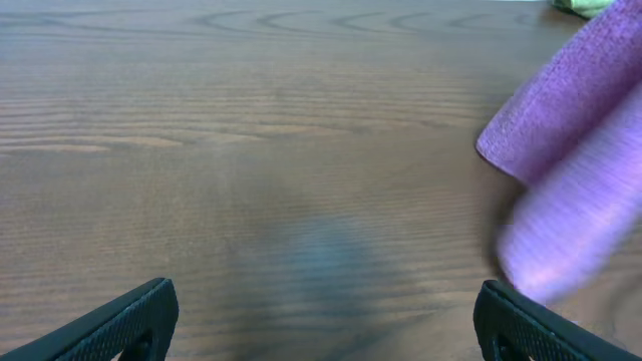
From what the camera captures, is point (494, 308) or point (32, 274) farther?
point (32, 274)

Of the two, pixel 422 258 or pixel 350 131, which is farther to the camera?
pixel 350 131

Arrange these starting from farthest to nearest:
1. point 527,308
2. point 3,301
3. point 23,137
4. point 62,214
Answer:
point 23,137 → point 62,214 → point 3,301 → point 527,308

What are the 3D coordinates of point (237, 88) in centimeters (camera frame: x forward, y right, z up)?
(36.0, -9.5, 10.2)

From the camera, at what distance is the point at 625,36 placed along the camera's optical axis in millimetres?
220

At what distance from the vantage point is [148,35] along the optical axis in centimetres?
41.6

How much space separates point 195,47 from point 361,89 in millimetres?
216

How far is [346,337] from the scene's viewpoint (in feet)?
0.670

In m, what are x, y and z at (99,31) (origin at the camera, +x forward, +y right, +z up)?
(0.412, -0.286, 0.191)

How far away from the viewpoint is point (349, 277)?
23.1cm

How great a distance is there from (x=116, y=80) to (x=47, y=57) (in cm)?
9.5

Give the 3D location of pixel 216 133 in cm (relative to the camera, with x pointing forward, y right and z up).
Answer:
(31.1, -10.2, 4.5)

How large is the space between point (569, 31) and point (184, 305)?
2.315 ft

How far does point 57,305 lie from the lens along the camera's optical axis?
200 mm

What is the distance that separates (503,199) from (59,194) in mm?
370

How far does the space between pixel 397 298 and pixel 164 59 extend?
14.42 inches

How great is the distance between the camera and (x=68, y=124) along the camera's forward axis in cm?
30.0

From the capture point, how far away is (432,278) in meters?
0.236

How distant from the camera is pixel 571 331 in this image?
0.064m

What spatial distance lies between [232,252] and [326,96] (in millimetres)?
208

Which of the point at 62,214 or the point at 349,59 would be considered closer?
the point at 62,214

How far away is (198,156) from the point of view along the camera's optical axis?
289mm

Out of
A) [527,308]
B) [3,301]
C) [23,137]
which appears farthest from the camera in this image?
[23,137]
